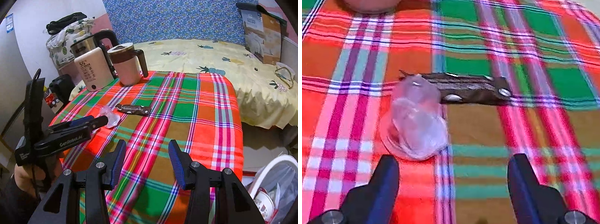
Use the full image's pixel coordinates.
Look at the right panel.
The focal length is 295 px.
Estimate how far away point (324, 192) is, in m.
0.154
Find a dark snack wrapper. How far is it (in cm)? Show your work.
Location: (472, 88)
Opposite edges: (466, 104), (466, 75)
Apparent span = 104 - 75 = 29 px
Physical span ≈ 2.3 cm
Distance from the camera = focal length · physical span / apparent span = 295 · 2.3 / 29 = 23.4 cm
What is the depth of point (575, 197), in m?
0.182
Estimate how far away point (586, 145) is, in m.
0.219
